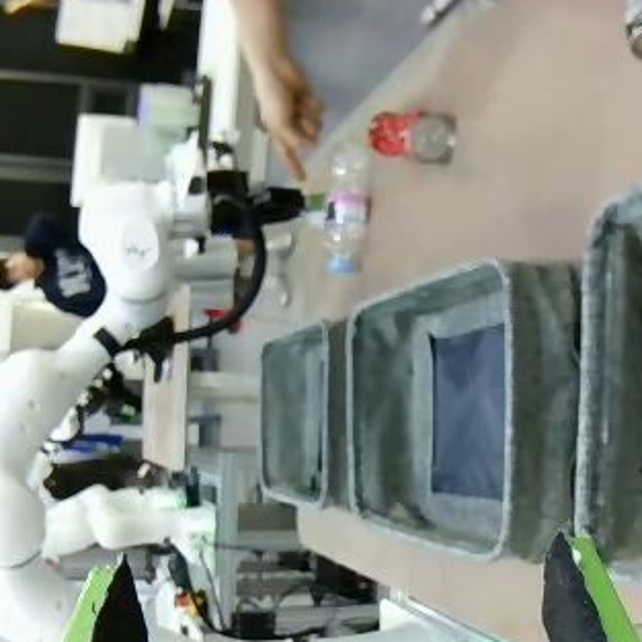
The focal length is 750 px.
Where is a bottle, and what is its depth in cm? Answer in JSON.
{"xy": [351, 165], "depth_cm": 94.2}
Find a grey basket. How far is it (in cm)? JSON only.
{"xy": [524, 298], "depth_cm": 51.3}
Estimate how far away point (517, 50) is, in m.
0.629
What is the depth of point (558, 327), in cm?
51.3
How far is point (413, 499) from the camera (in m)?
0.760
